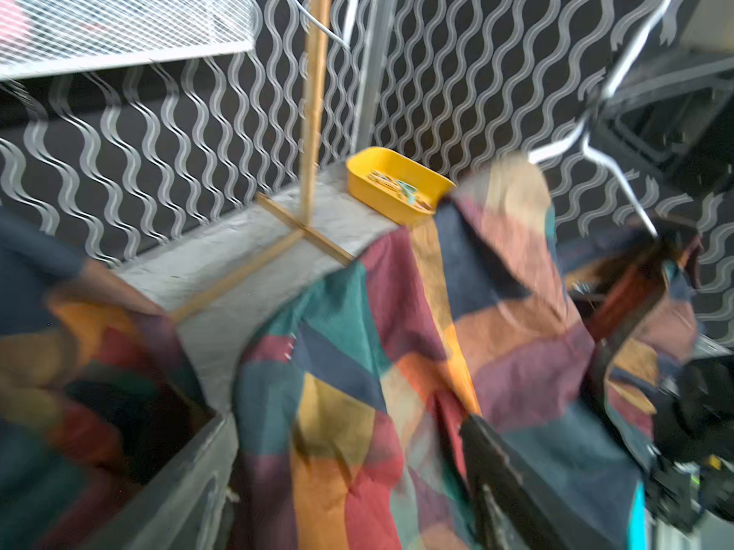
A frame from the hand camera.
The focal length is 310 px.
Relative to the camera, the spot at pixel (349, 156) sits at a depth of 88.4 centimetres.
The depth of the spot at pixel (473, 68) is 64.0 centimetres.
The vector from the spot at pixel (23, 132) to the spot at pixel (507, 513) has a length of 53.9 centimetres.
